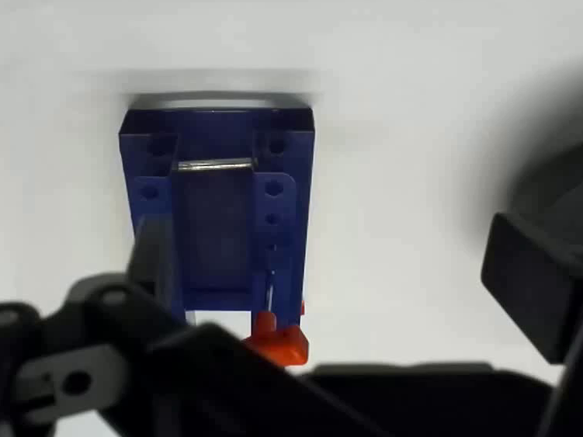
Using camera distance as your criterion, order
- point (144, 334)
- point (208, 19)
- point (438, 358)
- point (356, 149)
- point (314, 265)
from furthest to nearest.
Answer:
point (438, 358) → point (314, 265) → point (356, 149) → point (208, 19) → point (144, 334)

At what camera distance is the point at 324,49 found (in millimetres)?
331

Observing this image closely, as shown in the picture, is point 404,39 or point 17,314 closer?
point 17,314

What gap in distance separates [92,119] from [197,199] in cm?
8.8

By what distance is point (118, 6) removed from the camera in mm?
314

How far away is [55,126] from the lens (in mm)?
352

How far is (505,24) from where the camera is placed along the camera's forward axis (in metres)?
0.327

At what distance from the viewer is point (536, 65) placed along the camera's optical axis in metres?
0.340

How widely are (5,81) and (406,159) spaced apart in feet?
0.834

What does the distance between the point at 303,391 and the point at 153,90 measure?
0.292 metres

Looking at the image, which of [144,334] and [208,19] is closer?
[144,334]

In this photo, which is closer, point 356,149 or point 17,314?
point 17,314

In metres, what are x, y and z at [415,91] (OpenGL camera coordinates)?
(0.073, 0.075, -0.347)

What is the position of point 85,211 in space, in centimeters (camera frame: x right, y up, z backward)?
(-14.5, 0.5, -38.7)

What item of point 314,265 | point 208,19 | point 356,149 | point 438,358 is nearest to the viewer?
point 208,19

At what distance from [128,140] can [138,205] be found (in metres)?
0.039

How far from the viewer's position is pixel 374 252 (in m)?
0.410

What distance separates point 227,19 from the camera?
1.050 feet

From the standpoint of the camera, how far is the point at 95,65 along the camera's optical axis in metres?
0.331

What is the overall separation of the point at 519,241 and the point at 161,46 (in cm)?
24.5

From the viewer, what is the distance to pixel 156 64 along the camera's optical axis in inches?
13.10

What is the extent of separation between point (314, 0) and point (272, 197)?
0.112 meters

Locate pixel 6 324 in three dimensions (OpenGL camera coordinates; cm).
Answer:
(-5.2, -1.9, -9.9)
